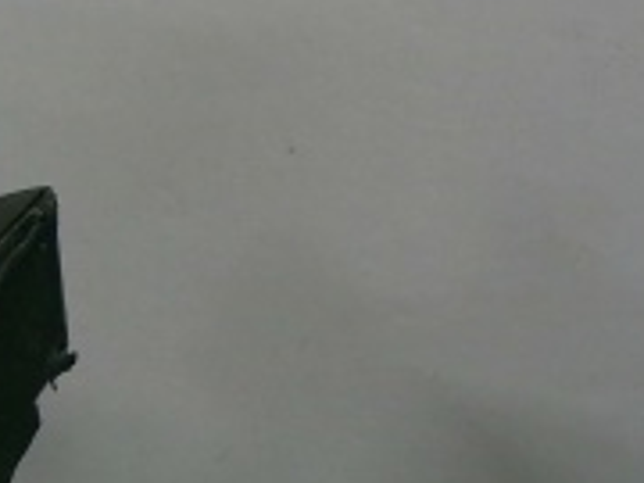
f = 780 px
The surface at 613,119 appears at a camera distance of 16.3 cm.
Relative to the surface at 26,341, the surface at 338,452 is further back by 4.5 cm.
From where the picture was taken, the surface at 617,381 is about 13.7 cm away.
The distance between the lens and the surface at 366,94 is 15.9 cm.
The range from the camera to the surface at 155,144 is 14.9 cm.
The depth at the surface at 202,37 is 16.2 cm.
The actual distance between the surface at 613,119 and the surface at 26,341 is close to 12.8 cm.
